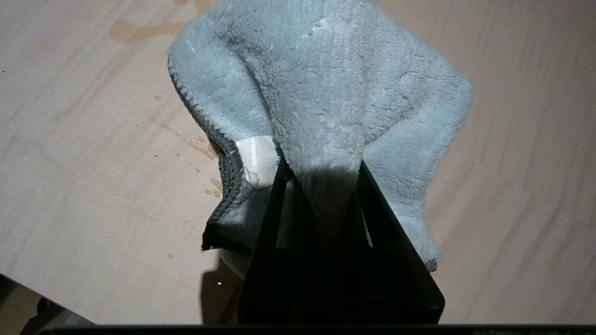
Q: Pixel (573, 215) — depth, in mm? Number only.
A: 211
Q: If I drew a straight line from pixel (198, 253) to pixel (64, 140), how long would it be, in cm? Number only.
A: 10.1
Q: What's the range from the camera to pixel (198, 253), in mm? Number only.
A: 177
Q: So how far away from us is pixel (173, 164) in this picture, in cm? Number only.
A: 18.0
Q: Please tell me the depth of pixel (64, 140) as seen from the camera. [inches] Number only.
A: 6.7
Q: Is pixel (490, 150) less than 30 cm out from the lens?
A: Yes.
